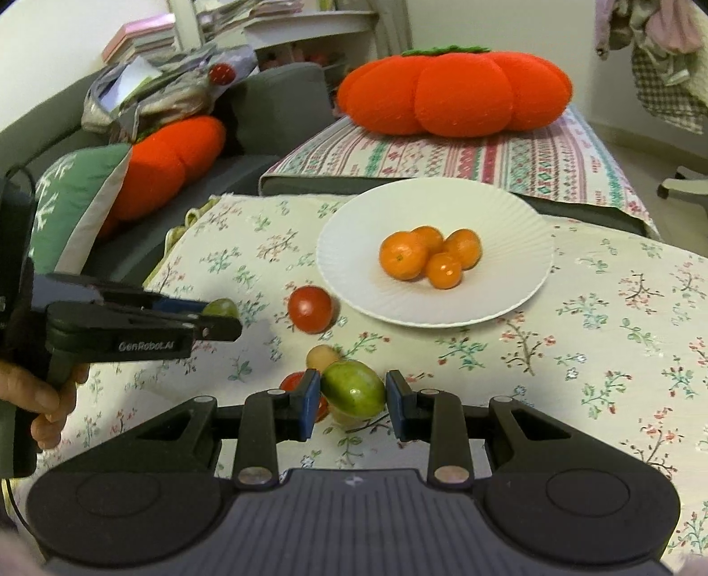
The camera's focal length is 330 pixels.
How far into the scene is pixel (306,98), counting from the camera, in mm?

607 millimetres, roughly.

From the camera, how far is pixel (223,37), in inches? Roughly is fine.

Depth: 36 inches.

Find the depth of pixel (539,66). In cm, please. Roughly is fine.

Close to 31 centimetres.

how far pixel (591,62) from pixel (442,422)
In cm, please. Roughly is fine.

Roughly 198 centimetres in a straight line.

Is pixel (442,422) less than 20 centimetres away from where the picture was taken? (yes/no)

Yes.

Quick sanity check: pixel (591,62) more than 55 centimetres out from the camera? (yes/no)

Yes.

